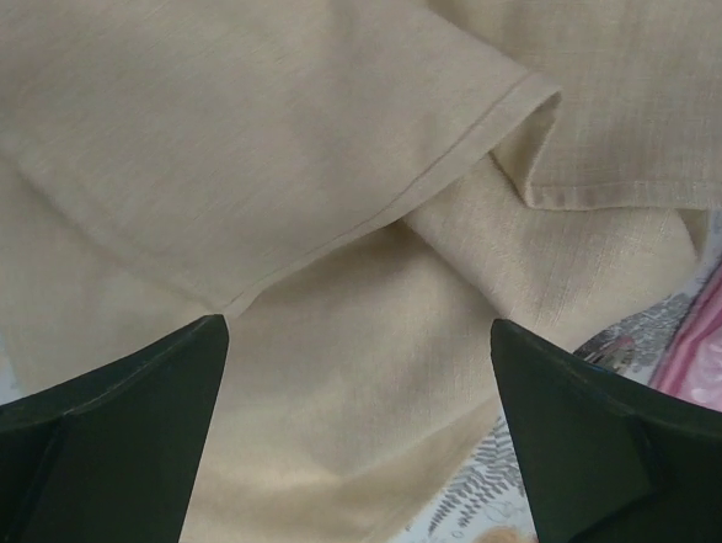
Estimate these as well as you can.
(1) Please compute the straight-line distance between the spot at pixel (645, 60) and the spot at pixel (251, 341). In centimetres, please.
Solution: 19.7 centimetres
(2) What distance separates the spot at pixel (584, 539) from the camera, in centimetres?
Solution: 8.8 centimetres
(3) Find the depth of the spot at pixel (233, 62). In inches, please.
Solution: 7.0 inches
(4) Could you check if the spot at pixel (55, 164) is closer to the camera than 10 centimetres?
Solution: No
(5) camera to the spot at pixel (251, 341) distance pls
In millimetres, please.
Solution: 228 millimetres
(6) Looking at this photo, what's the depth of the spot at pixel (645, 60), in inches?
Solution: 6.8 inches
